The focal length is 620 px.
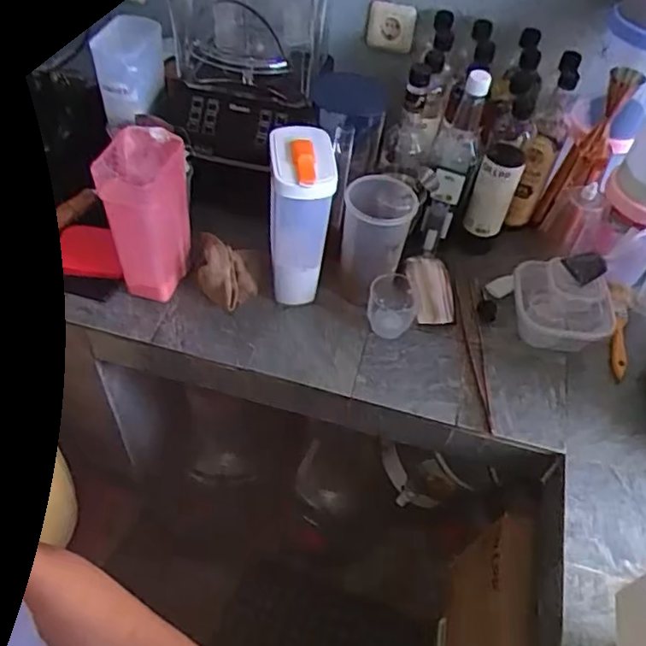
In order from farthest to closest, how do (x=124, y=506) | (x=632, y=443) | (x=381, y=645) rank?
(x=381, y=645) → (x=124, y=506) → (x=632, y=443)

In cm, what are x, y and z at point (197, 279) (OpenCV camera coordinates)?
(-18.5, -6.4, 91.4)

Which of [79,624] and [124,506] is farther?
[124,506]

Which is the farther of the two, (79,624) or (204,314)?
(204,314)

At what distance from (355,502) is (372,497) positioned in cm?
3.9

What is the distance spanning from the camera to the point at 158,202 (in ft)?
2.680

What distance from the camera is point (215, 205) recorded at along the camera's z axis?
1.024 m

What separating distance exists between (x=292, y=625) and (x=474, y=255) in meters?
0.967

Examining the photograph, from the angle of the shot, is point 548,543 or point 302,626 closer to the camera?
point 548,543

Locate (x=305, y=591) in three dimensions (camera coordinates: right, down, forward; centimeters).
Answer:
(-4.2, 65.1, 149.7)

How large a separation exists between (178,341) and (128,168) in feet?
0.805

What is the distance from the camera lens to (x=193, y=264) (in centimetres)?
90.9

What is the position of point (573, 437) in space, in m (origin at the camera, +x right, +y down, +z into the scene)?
(0.339, 0.154, 0.834)

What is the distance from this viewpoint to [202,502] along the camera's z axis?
1.327 m

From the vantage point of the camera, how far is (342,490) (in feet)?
4.299

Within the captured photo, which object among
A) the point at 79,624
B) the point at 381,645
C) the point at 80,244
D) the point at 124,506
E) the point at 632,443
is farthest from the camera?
the point at 381,645

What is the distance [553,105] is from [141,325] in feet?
2.326

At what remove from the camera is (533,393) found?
2.895 feet

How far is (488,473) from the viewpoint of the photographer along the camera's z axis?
1.230 meters

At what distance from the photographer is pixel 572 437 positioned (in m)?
0.834

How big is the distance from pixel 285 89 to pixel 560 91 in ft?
1.360

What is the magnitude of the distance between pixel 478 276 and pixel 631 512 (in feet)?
1.355

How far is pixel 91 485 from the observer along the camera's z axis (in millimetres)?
1076
